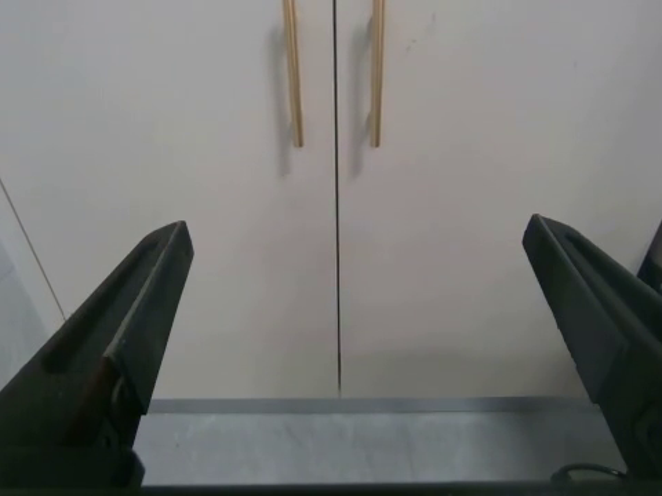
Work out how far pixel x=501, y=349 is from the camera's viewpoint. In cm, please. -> about 71.1 cm
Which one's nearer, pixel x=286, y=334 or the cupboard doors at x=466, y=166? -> the cupboard doors at x=466, y=166
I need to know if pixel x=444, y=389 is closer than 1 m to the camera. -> yes
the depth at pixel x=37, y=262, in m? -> about 0.617 m
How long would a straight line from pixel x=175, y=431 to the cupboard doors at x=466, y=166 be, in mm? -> about 689 mm
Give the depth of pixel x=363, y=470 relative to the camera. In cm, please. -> about 76.3 cm
